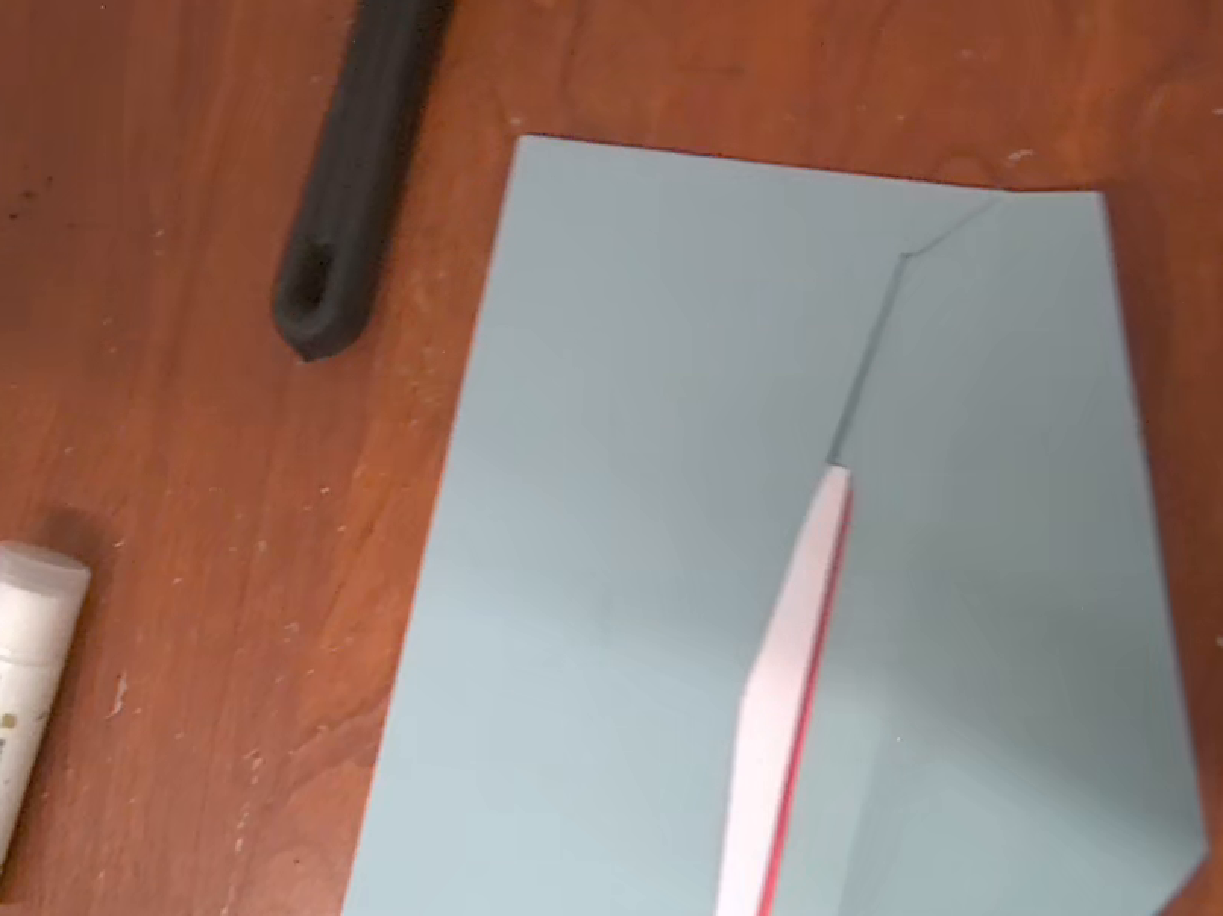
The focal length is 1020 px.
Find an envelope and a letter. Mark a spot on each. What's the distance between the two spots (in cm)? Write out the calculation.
Envelope: at (606, 642), depth ≈ 23.8 cm
Letter: at (777, 766), depth ≈ 22.3 cm
Gap in the image plane ≈ 4.3 cm
Depth gap = 23.8 − 22.3 = 1.5 cm
Straight-line distance = √(gap in the image plane² + depth gap²) = √(4.3² + 1.5²) = 4.6 cm
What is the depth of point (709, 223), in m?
0.235
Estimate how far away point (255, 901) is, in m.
0.267
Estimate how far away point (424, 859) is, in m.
0.249
